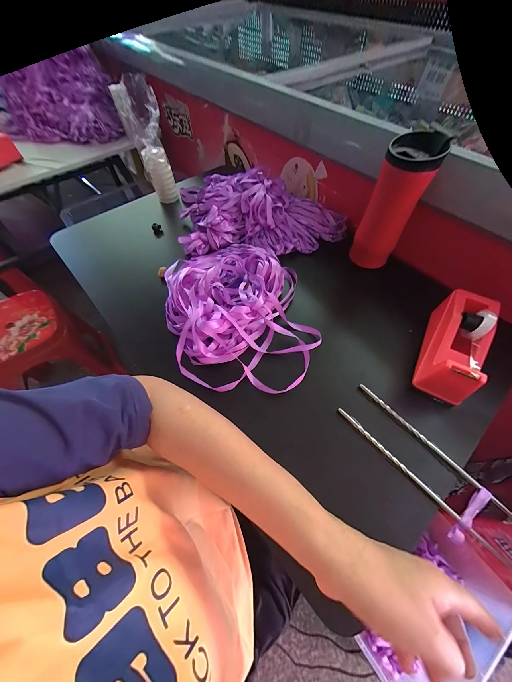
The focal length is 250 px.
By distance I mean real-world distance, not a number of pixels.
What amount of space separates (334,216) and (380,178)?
0.526 ft

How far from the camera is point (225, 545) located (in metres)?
0.359

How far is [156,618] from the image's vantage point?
18.6cm

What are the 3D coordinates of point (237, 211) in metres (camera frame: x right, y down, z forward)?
(-0.039, -0.272, 0.521)

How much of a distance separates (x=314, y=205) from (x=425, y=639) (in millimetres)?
610

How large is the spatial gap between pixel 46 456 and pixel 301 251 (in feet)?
1.581

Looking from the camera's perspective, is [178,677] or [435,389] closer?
[178,677]

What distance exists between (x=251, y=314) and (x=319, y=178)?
39.2 centimetres

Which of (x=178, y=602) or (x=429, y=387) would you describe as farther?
(x=429, y=387)

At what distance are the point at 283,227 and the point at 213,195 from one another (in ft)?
0.536

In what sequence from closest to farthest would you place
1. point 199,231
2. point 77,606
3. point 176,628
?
point 77,606, point 176,628, point 199,231

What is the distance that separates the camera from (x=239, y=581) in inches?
13.66

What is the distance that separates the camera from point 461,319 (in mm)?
335

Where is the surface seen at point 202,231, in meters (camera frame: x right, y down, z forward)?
(-0.107, -0.218, 0.492)

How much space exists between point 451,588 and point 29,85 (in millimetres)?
1833

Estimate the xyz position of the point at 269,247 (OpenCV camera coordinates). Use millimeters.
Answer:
(27, -184, 485)

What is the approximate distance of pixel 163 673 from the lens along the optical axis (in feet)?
0.535

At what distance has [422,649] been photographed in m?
0.151

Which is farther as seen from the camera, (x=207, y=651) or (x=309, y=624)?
(x=309, y=624)

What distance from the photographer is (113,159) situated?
3.043 feet

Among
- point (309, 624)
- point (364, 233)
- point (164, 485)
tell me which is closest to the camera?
point (164, 485)

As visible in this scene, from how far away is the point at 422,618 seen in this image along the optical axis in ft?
0.500

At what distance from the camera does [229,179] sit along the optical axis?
0.539 m
